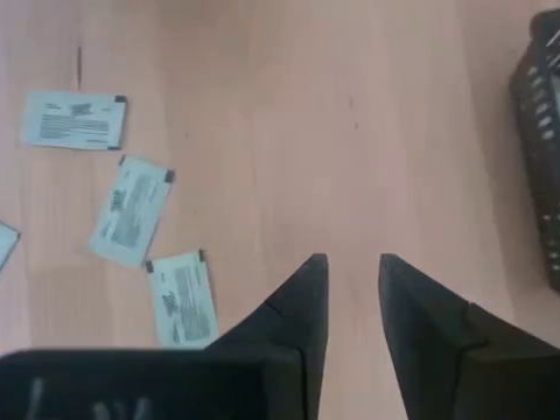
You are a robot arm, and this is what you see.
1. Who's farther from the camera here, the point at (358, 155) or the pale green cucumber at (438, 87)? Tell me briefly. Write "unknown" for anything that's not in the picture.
unknown
2. Let me know whether the point at (60, 169) is farther from the camera than 10 cm. Return a boolean.
True
3. Based on this photo, what's the distance between the point at (358, 212) and the point at (144, 23) (centimeters)? Answer in a sentence.
The real-world distance between the point at (358, 212) and the point at (144, 23) is approximately 17.7 cm.
